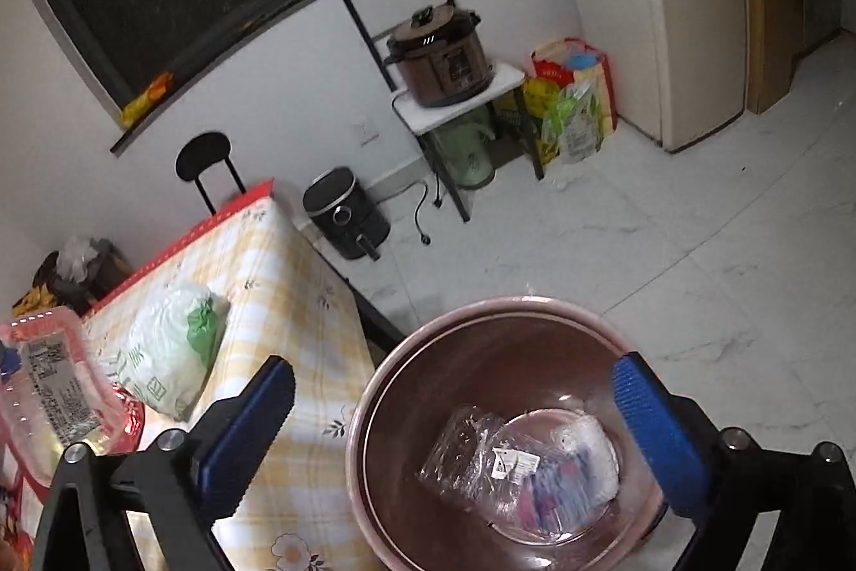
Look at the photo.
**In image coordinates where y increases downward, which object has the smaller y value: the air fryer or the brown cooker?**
the brown cooker

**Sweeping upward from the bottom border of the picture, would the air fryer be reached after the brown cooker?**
no

